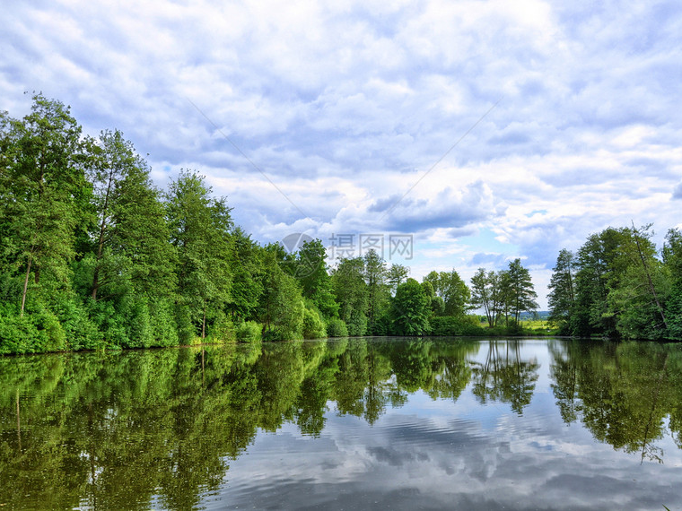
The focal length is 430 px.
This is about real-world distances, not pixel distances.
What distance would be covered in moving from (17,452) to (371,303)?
66764 mm

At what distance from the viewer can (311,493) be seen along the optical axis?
16.7 feet

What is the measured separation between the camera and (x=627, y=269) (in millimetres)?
44301

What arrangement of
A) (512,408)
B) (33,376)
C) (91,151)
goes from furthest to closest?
(91,151) > (33,376) > (512,408)

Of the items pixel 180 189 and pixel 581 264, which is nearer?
pixel 180 189

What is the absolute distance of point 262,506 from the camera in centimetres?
471

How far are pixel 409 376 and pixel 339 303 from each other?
163 feet

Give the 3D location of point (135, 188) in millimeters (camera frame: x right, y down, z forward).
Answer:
(-13970, -4528, 29015)

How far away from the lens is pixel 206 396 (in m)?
11.0

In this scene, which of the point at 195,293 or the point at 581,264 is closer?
the point at 195,293

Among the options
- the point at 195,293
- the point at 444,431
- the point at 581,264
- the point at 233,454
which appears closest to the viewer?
the point at 233,454

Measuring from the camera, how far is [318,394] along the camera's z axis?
11895 millimetres

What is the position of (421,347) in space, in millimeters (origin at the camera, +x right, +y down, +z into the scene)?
(6929, 7935, 36594)

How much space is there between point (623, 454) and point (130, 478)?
23.6 ft

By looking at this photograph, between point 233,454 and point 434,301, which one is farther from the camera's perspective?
point 434,301

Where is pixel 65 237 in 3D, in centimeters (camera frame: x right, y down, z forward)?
(-1500, -100, 2335)

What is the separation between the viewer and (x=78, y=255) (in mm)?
28215

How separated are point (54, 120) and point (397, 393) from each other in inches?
1002

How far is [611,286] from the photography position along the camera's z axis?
48.3 meters

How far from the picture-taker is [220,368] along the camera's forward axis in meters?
18.1

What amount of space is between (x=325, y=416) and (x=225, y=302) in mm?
31997

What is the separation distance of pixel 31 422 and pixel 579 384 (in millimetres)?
14623

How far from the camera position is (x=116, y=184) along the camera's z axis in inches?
1142
